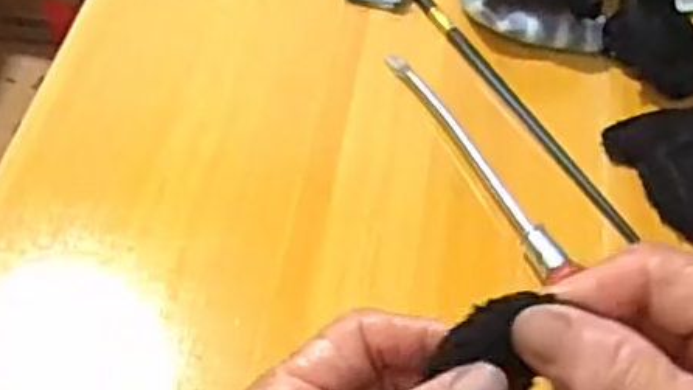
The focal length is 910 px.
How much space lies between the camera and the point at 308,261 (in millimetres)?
423

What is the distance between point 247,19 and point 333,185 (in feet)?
0.439

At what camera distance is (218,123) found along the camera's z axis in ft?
1.562

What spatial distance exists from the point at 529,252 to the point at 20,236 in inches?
9.19

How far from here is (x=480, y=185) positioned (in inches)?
17.61

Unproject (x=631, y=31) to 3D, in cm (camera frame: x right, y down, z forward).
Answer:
(15.5, -8.9, 48.7)

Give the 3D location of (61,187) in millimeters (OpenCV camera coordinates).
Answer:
(-139, -4, 447)

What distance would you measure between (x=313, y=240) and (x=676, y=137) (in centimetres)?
19.2

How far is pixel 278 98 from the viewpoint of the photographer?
0.487 m

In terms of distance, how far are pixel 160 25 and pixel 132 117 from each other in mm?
72

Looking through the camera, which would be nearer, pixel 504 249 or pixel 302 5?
pixel 504 249

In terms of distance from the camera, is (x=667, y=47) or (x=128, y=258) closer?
(x=128, y=258)

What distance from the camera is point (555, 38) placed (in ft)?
1.636

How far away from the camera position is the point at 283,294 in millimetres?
411

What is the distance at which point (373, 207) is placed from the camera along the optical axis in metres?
0.443

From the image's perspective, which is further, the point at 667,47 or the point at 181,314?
the point at 667,47

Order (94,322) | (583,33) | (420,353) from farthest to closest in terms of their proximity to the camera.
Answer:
1. (583,33)
2. (94,322)
3. (420,353)

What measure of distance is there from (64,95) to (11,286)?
0.124 metres

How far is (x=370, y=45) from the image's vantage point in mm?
508

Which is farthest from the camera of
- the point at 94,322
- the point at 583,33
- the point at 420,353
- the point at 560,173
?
the point at 583,33

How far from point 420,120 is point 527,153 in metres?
0.058

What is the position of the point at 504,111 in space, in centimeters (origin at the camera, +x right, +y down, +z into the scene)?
(8.3, -4.4, 47.7)

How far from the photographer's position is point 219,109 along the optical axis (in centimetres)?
48.2
